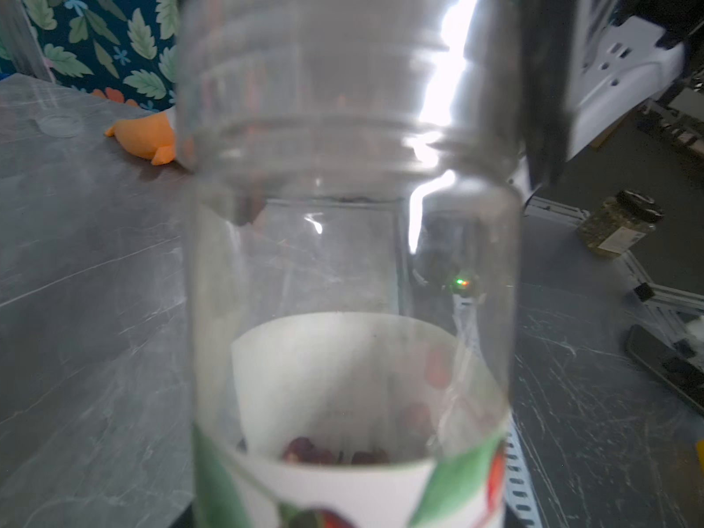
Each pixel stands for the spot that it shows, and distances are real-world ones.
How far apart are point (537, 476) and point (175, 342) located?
433mm

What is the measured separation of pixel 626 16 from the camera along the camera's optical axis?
9.95 inches

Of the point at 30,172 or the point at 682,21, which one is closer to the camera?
the point at 682,21

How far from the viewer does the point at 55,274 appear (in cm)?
33.6

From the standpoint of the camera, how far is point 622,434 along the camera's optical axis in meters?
0.396

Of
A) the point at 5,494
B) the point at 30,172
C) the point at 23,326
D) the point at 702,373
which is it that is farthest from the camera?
the point at 702,373

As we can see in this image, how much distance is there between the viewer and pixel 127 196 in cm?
43.4

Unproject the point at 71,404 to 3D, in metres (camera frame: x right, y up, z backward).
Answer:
(-0.257, -0.120, -0.268)

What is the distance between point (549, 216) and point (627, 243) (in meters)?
0.159

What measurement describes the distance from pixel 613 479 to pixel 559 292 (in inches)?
11.22

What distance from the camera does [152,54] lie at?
549 millimetres

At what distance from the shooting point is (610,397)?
1.410 ft

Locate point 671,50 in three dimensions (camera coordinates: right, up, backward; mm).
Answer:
(250, 156, -231)

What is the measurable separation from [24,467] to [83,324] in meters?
0.123

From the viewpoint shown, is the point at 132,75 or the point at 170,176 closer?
the point at 170,176

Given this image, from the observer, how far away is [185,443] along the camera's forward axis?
0.272 metres

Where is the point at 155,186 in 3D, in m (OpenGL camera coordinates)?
(-0.305, 0.113, -0.460)

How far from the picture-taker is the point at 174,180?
47.7cm

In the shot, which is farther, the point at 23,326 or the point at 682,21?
the point at 23,326

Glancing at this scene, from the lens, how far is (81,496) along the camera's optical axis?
0.766 feet

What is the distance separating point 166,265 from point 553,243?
29.35 inches

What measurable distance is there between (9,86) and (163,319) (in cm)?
54.7

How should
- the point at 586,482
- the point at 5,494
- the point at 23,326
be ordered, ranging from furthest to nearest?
the point at 586,482 > the point at 23,326 > the point at 5,494
